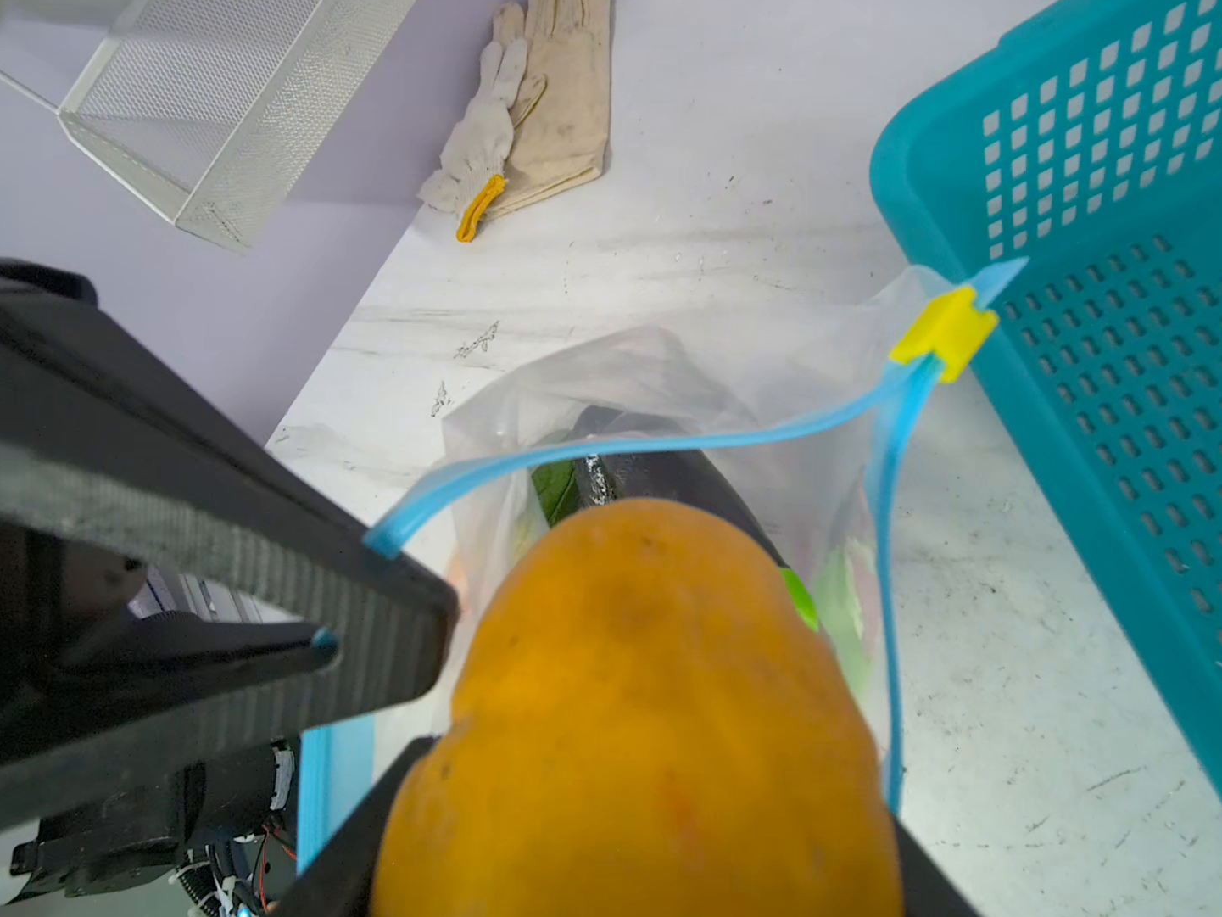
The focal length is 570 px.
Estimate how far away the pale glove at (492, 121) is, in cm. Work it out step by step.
Actual size ≈ 16.7 cm
Edges: (451, 213), (527, 45)
Size in the image = √((527 - 451)² + (213 - 45)²) = 184 px
Depth = focal length · actual size / size in the image = 570 · 16.7 / 184 = 51.7 cm
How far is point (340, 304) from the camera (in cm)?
61.0
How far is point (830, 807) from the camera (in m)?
0.057
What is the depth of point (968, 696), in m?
0.250
